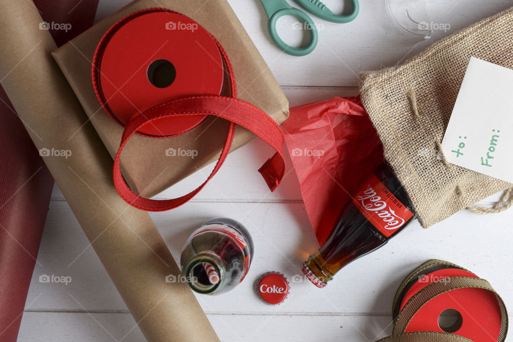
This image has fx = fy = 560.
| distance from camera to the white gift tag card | 20 inches. |
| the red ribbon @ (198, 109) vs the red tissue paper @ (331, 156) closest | The red ribbon. |
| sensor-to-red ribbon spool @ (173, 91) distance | 17 inches. |
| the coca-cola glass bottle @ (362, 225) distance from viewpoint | 20 inches. |
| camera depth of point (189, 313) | 19 inches. |
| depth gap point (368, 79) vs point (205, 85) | 3 inches. |
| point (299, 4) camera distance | 22 inches. |
